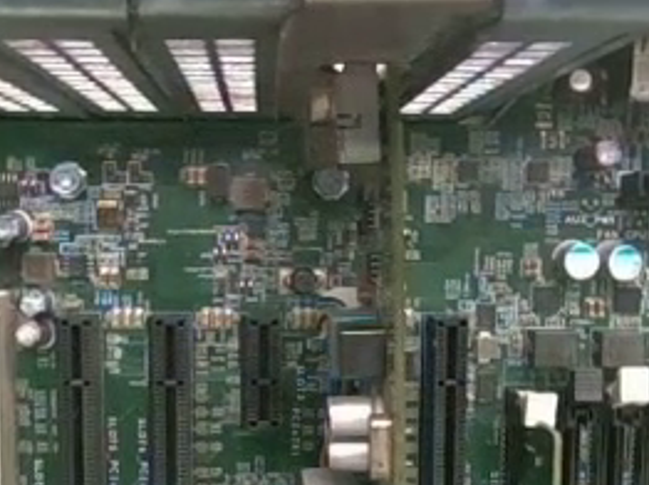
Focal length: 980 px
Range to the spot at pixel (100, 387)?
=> 0.218 m
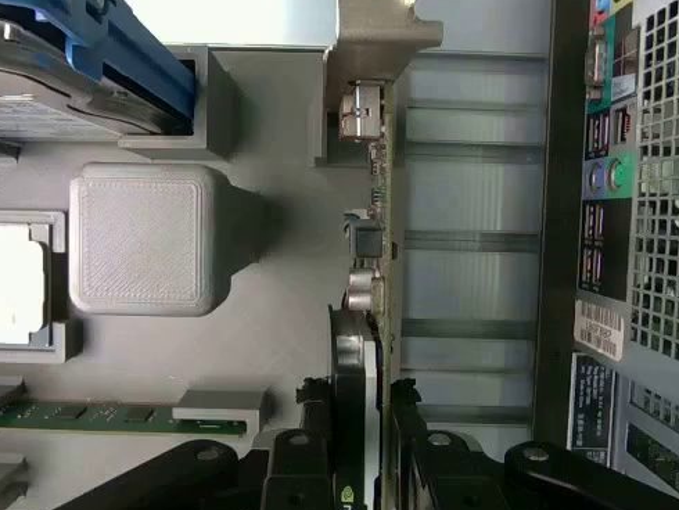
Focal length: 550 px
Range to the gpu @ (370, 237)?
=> 0.158 m
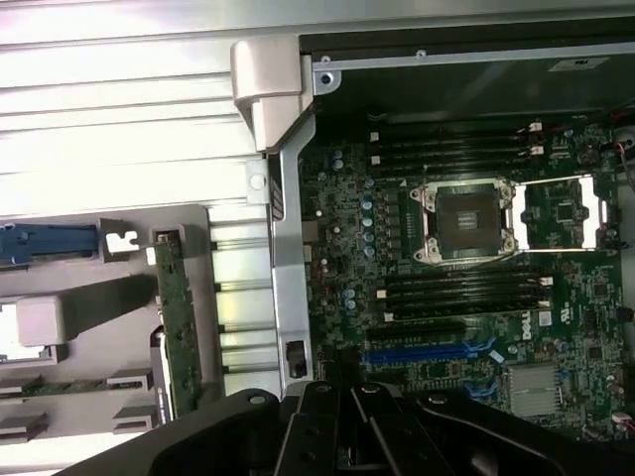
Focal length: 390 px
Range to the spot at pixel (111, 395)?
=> 0.366 m
